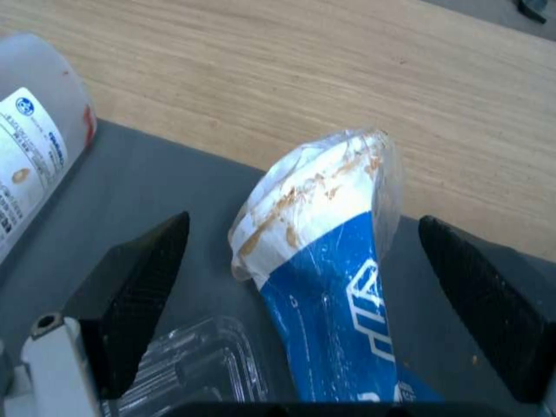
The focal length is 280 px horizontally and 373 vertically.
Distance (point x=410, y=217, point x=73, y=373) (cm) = 21.3
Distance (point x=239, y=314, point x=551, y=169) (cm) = 29.7
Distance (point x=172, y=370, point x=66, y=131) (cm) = 12.2
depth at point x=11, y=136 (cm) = 13.7
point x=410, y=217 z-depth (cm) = 21.4
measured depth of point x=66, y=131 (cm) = 16.4
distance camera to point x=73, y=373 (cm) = 6.0
